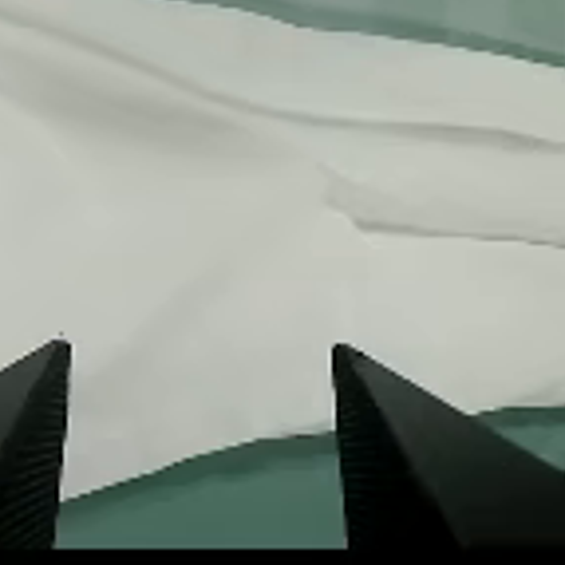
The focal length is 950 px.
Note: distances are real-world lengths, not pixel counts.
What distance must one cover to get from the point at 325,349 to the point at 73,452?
11.3cm

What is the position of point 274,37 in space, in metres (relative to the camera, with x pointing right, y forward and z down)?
(-0.003, 0.364, -0.095)

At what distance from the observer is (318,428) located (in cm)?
38.1

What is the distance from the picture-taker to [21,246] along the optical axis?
0.309 meters

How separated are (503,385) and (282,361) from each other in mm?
124

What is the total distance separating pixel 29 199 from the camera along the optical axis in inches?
12.23

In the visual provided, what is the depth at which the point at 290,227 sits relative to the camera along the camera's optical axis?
372 mm

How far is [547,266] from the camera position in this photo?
0.458 m

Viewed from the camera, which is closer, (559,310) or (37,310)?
(37,310)

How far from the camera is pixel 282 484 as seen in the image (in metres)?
0.371

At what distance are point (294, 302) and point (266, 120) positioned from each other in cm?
7.2

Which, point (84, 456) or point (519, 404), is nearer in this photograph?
point (84, 456)

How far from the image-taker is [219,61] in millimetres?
351

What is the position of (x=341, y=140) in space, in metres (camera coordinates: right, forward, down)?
(0.024, 0.386, -0.058)

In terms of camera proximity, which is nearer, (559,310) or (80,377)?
(80,377)

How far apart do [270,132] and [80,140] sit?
7.9cm

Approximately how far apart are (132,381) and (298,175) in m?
0.105

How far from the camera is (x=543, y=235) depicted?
45.6cm

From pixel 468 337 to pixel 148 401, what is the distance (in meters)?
0.160

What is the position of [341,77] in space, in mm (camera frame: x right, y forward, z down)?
(24, 385, -84)

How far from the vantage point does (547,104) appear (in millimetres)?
456
